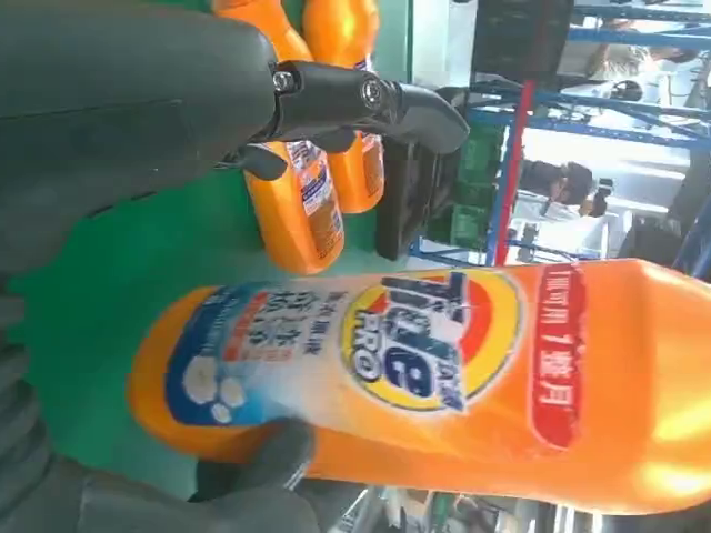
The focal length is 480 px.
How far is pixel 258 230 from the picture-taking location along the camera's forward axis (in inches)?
19.62

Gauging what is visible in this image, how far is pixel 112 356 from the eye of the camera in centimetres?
35.2

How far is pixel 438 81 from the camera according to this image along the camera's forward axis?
0.967 m

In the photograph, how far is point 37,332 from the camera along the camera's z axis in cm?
29.2
